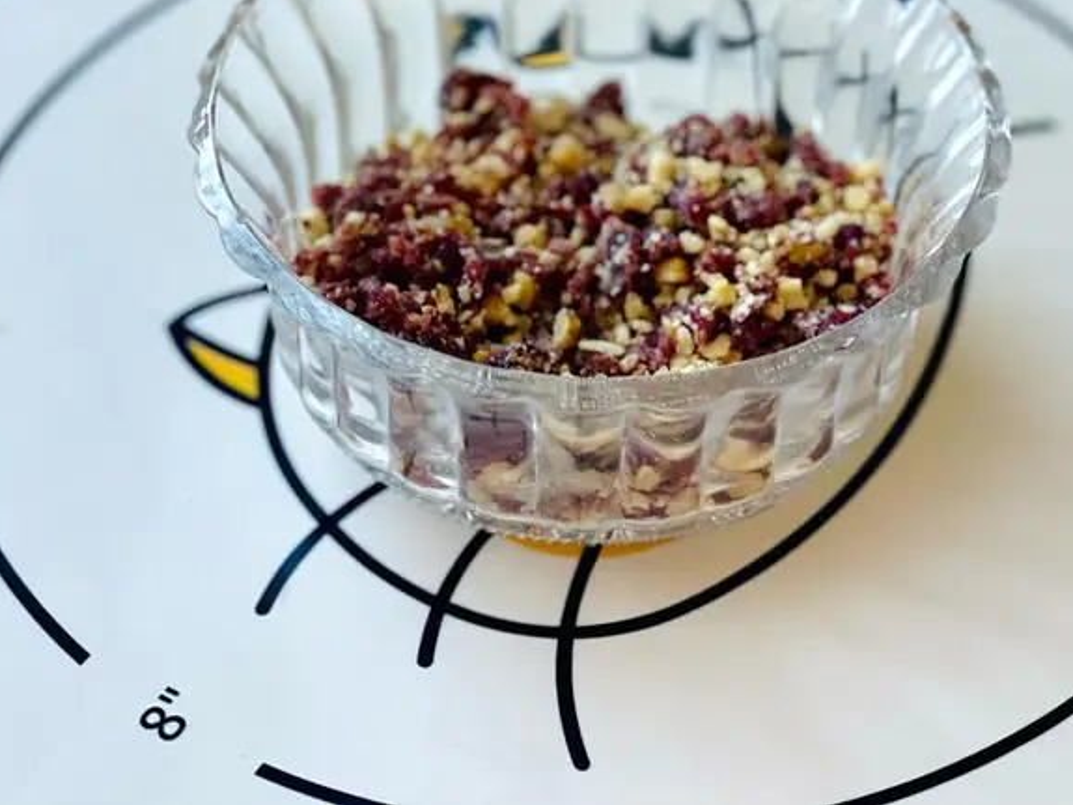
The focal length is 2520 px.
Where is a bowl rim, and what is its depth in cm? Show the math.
Position in the image: (598, 385)
Opposite edges: (200, 178), (995, 195)
Apparent span = √((995 − 200)² + (195 − 178)²) = 795 px
Real span ≈ 10.4 cm
Distance = focal length × real span / apparent span = 2520 × 10.4 / 795 = 33.0 cm
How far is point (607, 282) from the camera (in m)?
0.35
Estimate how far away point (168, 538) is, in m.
0.35
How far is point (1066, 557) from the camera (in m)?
0.35
